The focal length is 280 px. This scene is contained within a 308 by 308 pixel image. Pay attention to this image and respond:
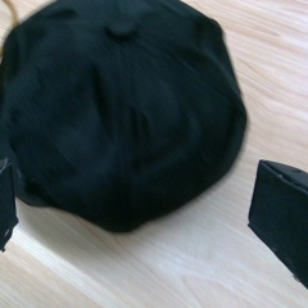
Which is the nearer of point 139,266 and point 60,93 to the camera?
point 60,93

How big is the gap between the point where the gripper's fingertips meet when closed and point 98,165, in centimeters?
3.5

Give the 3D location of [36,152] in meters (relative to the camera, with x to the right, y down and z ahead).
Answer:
(-0.063, -0.001, 0.141)

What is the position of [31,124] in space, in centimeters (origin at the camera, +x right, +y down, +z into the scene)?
(-6.6, -1.6, 14.1)

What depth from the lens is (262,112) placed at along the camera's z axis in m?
0.292

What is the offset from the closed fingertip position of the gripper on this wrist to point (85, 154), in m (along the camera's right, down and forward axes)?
(-0.025, -0.006, 0.029)

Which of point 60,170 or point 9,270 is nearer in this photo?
point 60,170

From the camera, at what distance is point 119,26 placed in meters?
0.146

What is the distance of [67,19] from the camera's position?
15.3 cm

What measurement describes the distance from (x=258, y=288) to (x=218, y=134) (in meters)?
0.131

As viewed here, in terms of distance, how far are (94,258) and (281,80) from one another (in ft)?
0.846

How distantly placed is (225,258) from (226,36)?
0.792 feet

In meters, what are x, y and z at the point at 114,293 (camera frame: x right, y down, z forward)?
(-0.029, 0.103, 0.203)

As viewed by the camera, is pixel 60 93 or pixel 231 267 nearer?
pixel 60 93

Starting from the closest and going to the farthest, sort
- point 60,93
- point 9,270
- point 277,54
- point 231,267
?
point 60,93
point 9,270
point 231,267
point 277,54

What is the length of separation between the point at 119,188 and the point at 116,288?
101 mm

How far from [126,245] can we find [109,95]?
128 millimetres

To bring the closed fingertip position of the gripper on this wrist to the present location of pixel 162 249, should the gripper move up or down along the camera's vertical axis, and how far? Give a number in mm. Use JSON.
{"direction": "down", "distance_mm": 68}

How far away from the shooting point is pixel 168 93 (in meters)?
0.149

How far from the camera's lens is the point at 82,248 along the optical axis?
213mm

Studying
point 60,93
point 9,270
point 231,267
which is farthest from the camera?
point 231,267

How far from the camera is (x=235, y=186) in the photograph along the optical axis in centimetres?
25.3

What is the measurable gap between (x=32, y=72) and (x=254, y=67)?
0.248 metres

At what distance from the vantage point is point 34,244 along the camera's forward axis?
20.8cm

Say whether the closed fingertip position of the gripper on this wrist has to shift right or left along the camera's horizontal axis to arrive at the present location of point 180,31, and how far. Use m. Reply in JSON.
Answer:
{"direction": "right", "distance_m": 0.024}

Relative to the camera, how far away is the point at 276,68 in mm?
320

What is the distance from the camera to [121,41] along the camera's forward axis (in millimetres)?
146
